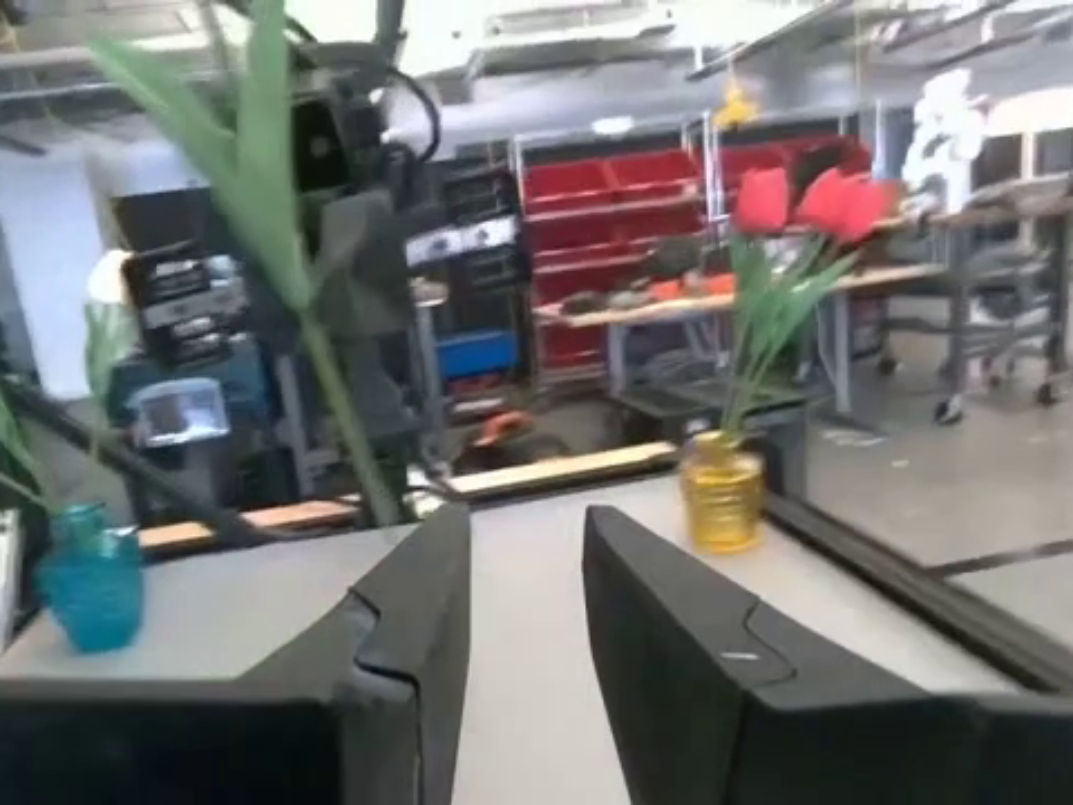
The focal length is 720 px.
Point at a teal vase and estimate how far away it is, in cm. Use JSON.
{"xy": [92, 573], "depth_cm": 59.9}
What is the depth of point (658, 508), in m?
0.749
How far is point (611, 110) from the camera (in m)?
4.222
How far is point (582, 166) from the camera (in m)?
3.964
